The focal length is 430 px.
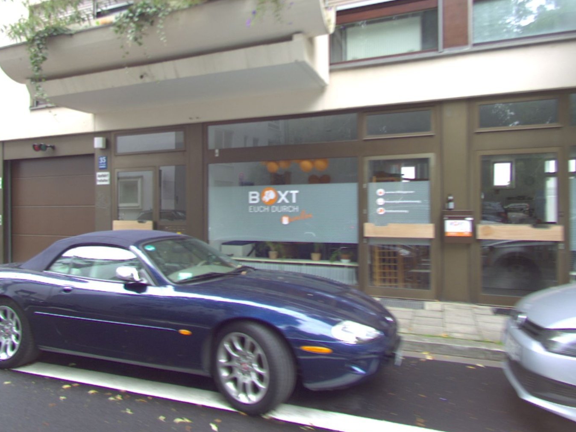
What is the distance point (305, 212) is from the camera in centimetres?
682

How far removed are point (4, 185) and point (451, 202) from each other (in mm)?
9091

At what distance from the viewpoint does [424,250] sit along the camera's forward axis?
7.23m

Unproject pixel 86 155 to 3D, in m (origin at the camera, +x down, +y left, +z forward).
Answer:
(-1.19, 4.07, 8.28)

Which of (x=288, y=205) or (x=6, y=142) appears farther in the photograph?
(x=6, y=142)

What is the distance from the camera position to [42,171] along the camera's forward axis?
8.90 metres

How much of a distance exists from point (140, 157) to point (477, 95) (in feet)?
18.7

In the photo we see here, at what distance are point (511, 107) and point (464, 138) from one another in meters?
1.35

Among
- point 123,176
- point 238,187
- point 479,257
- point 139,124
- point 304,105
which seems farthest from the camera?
point 123,176

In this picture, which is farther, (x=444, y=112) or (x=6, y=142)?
(x=6, y=142)

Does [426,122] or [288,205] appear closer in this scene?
[288,205]

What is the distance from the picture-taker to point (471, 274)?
6106mm

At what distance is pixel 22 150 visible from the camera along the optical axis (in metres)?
8.79

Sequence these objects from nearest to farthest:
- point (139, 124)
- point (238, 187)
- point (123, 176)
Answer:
1. point (238, 187)
2. point (139, 124)
3. point (123, 176)

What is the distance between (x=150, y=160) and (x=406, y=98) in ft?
14.9

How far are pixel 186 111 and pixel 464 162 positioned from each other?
4.52 m

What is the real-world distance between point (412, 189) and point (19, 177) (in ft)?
27.2

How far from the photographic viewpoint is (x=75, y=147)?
27.1 feet

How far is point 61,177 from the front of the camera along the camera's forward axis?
8.70 m

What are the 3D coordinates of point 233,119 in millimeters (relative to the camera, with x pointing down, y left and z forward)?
(-1587, 928, 7090)

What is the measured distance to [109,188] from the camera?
26.5 feet

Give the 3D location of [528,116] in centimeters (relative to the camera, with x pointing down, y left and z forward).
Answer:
(-166, -408, 761)

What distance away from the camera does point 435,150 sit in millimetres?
6207
